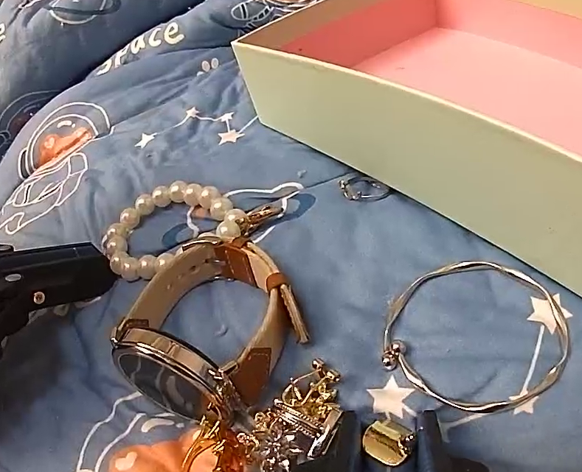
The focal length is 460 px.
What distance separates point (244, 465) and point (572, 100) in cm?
21.6

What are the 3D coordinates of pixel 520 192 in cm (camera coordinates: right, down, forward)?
(6.4, -1.4, 11.6)

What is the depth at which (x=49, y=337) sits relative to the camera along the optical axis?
170 millimetres

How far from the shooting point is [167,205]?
0.208 metres

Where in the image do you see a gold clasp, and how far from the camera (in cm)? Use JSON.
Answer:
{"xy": [389, 444], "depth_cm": 10.5}

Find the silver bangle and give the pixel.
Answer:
(481, 336)

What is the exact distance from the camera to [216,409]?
11.7cm

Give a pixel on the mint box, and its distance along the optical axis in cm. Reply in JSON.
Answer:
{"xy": [462, 140], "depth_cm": 12.4}

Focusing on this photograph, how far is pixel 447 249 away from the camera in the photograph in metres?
0.146

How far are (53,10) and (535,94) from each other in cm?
33.7

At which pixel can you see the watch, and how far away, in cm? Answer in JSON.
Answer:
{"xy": [198, 321], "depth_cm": 15.5}

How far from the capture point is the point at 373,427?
0.359ft

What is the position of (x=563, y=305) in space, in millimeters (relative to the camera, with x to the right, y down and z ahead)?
(82, 19, 118)

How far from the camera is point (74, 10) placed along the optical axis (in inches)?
11.34

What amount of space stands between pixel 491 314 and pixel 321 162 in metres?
0.105

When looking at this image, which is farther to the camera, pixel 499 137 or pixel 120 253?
pixel 120 253

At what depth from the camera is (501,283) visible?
131 millimetres

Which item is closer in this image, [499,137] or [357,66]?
[499,137]

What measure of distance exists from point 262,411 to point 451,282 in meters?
0.071

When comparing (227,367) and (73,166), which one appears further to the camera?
(73,166)

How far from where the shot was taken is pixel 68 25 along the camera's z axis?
0.956ft
